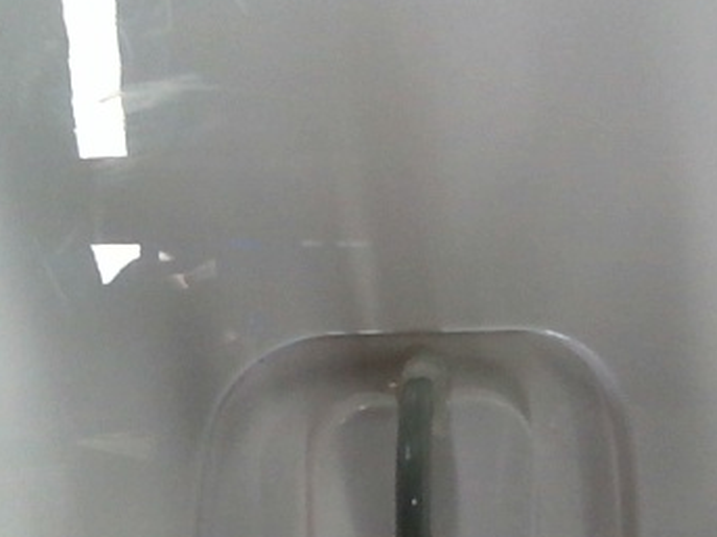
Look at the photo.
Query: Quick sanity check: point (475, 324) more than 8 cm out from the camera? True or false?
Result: True
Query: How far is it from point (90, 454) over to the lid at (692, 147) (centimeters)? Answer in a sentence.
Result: I'd say 14.8 cm.
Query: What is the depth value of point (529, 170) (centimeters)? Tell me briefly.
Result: Depth: 17.6 cm.
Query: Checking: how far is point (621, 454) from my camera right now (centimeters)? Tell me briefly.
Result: Estimated at 18.1 cm.
